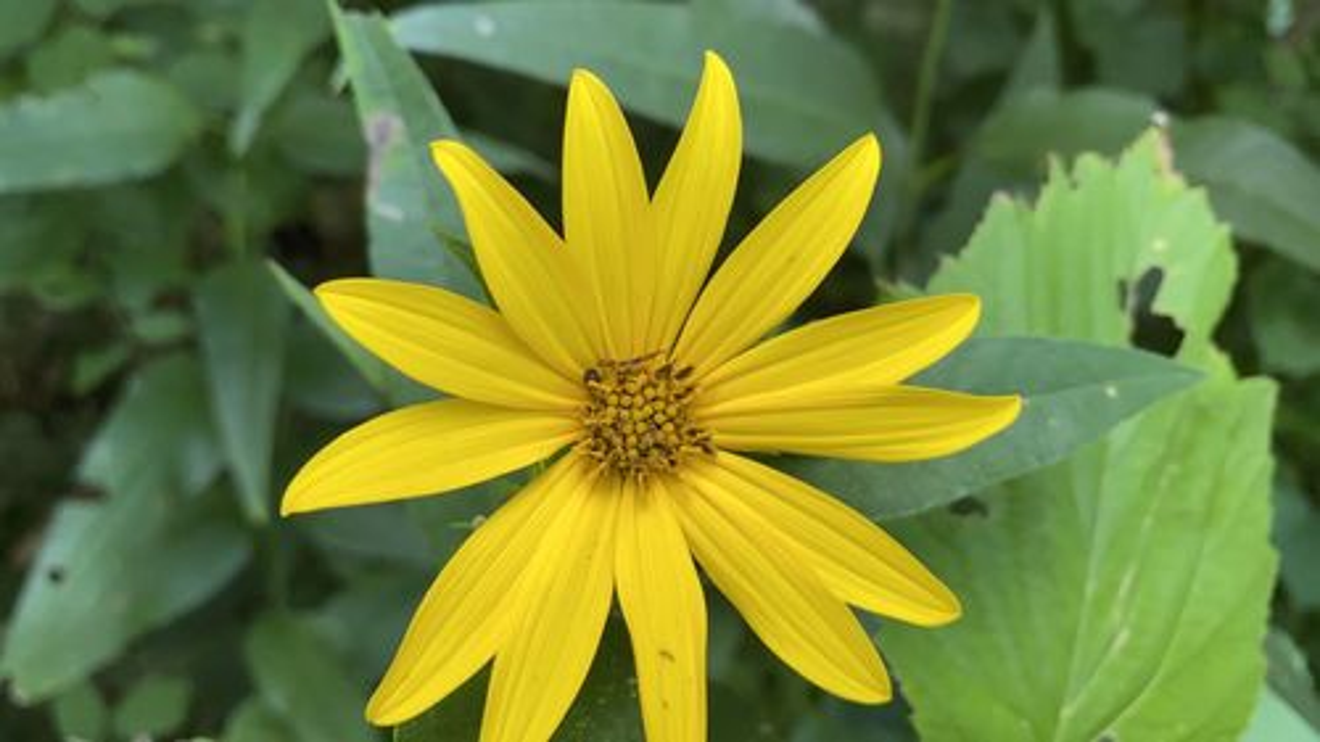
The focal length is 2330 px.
> From the camera, how far is the yellow petal located at (869,426)? Answer in mm. Roughly is fine.
244 mm
> From the camera, how far is the spot at pixel (690,331)? Answer in mm. Roughly is fine.
252 mm
> From the camera, how far is the spot at pixel (505,281)? Answer in mm. Roughly is fine.
237 mm
> From the camera, how far is the spot at pixel (946,534)? Answer in mm. Roughly is fine.
284 mm
> From the camera, how far is the spot at pixel (413,146)? Answer in mm. Roughly is fine.
279 mm
> Find the distance between the yellow petal located at (869,426) and the spot at pixel (505,281). Answer in mm. Roughly is fine.
41 mm
